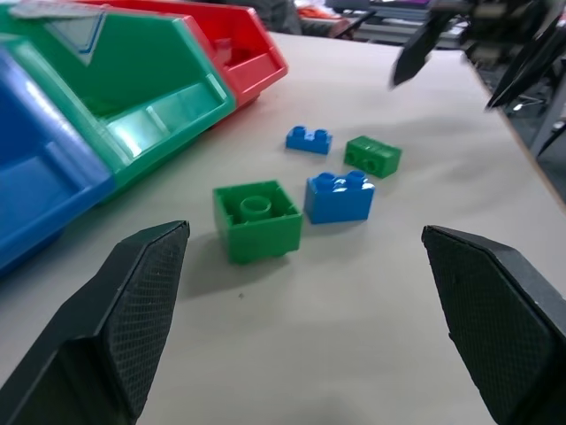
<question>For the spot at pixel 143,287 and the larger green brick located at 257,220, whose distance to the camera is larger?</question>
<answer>larger green brick located at 257,220</answer>
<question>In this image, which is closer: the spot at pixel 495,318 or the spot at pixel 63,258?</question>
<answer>spot at pixel 495,318</answer>
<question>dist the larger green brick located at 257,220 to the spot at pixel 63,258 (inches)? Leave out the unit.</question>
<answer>3.3</answer>
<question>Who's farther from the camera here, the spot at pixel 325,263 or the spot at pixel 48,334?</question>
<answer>spot at pixel 325,263</answer>
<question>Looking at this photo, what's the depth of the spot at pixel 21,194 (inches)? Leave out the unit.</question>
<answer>4.6</answer>
